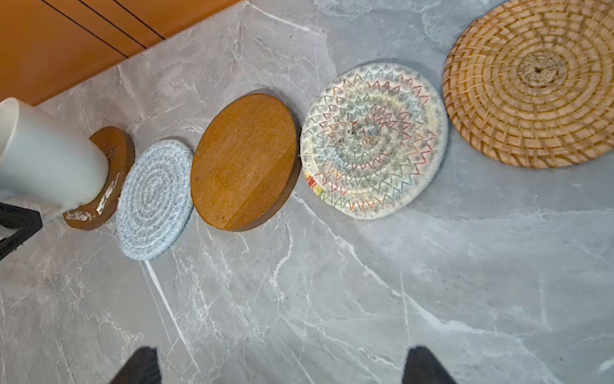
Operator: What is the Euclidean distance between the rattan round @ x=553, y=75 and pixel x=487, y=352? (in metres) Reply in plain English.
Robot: It's about 0.146 m.
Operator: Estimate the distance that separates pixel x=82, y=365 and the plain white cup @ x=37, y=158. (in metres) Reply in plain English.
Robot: Roughly 0.178 m.
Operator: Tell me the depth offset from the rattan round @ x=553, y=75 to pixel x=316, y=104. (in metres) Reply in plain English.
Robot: Estimated 0.075 m.
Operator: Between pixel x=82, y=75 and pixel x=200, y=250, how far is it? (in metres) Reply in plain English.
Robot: I'd say 0.398 m.
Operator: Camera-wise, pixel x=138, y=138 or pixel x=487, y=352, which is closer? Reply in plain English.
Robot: Going with pixel x=487, y=352.
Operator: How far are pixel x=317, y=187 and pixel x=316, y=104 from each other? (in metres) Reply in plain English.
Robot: 0.062 m
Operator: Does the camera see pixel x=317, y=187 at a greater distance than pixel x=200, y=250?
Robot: No
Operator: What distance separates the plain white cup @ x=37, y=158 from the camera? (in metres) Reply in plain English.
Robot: Around 0.344 m.
